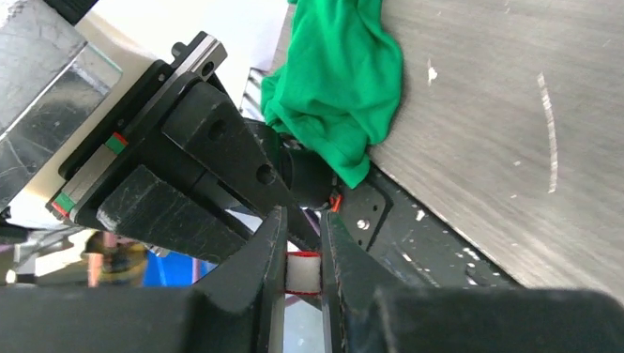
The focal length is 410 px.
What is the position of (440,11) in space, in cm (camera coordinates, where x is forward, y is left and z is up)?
(34.7, -11.1, 14.2)

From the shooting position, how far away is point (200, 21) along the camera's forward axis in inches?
23.57

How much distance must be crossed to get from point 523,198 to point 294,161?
21.6 cm

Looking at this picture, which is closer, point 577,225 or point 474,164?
point 577,225

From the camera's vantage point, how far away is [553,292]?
34mm

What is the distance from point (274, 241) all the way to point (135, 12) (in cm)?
56.0

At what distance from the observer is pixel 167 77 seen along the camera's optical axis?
0.135 m

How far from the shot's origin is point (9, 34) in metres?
0.072

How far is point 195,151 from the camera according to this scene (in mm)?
130

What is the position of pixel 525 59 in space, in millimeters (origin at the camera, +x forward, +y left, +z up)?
(280, -148, 81)

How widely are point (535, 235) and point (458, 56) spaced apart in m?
0.152

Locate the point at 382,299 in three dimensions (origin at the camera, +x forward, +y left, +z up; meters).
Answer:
(0.038, -0.006, -0.011)

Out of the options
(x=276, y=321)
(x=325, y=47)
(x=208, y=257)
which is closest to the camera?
(x=276, y=321)

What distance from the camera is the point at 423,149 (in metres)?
0.352

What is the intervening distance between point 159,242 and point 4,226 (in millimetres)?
360

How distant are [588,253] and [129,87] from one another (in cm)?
25.9

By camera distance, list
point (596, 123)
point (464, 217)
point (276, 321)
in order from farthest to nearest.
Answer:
point (464, 217) → point (596, 123) → point (276, 321)

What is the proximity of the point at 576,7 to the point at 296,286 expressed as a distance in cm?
26.3

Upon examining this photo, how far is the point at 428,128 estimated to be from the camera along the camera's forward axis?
0.350 meters

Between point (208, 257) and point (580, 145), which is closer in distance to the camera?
point (208, 257)

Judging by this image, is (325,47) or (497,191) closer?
(497,191)

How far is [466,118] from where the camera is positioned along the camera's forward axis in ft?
1.041

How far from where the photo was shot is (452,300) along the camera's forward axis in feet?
0.109
